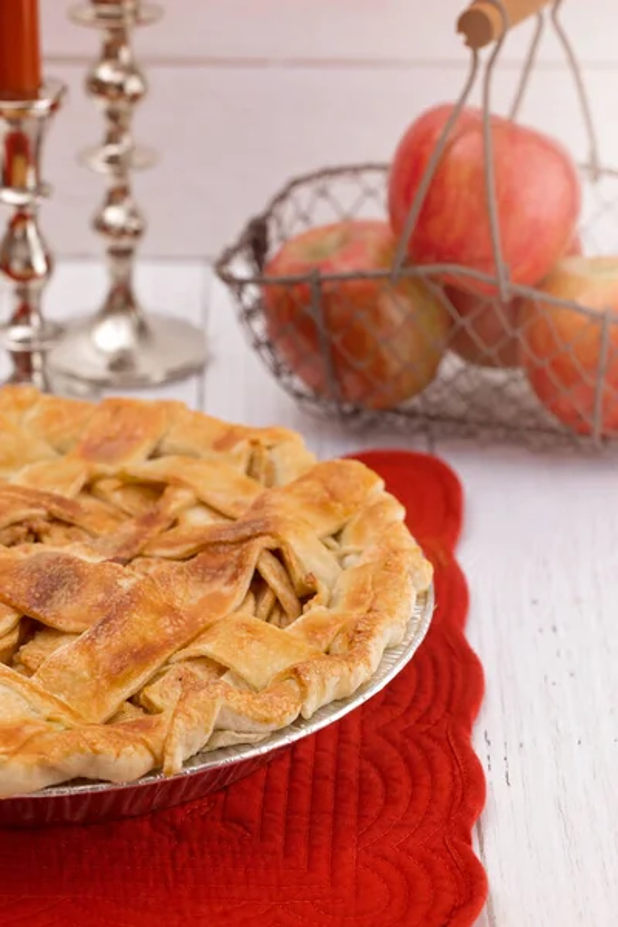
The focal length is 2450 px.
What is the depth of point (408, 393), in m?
1.081
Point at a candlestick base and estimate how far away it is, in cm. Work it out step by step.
Pixel: (129, 351)
Endpoints: (50, 356), (204, 348)
Apparent size = √((204 - 50)² + (356 - 348)²) = 154 px
True size ≈ 7.4 cm
Depth = focal length · true size / apparent size = 2450 · 7.4 / 154 = 117.7 cm
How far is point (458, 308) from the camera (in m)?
1.070
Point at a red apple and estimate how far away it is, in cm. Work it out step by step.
Pixel: (354, 317)
Endpoints: (288, 241), (419, 391)
Apparent size = √((419 - 288)² + (391 - 241)²) = 199 px
True size ≈ 8.7 cm
Depth = focal length · true size / apparent size = 2450 · 8.7 / 199 = 107.1 cm
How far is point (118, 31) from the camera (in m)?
1.123
